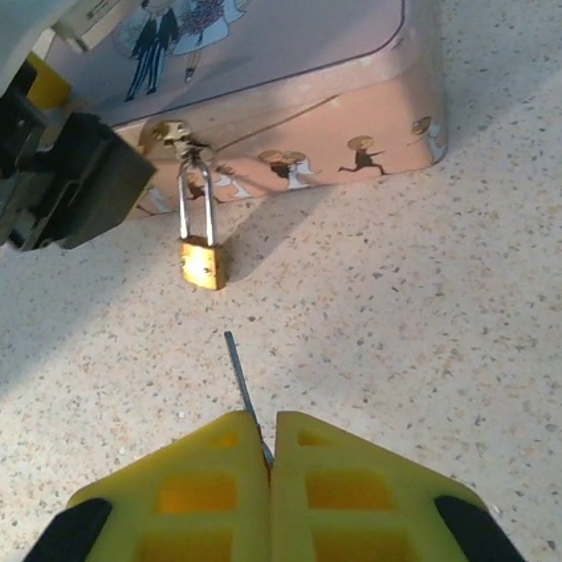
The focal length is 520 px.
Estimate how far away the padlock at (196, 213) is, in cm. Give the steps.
Physical size ≈ 7.3 cm
Opposite edges: (191, 160), (205, 288)
Size in pixels = √((205 - 191)² + (288 - 160)²) = 129 px
Distance = focal length · physical size / size in pixels = 520 · 7.3 / 129 = 29.4 cm
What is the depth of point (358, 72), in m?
0.214
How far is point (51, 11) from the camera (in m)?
0.188
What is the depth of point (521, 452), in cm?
19.8
